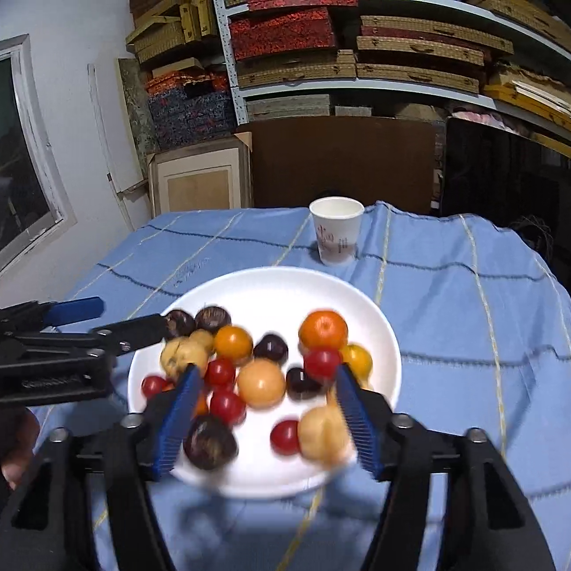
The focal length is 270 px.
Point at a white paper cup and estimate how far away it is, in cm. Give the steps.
Position in the image: (336, 229)
Edge pixels: (315, 233), (361, 225)
Size in pixels = sqrt((361 - 315)^2 + (233 - 225)^2) = 47 px
Actual size: about 6.2 cm
Distance from the camera = focal length * actual size / size in pixels = 270 * 6.2 / 47 = 35.6 cm
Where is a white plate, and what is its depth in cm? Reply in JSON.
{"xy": [268, 277], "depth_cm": 32.7}
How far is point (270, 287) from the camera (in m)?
0.324
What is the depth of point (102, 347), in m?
0.103
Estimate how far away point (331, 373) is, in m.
0.203
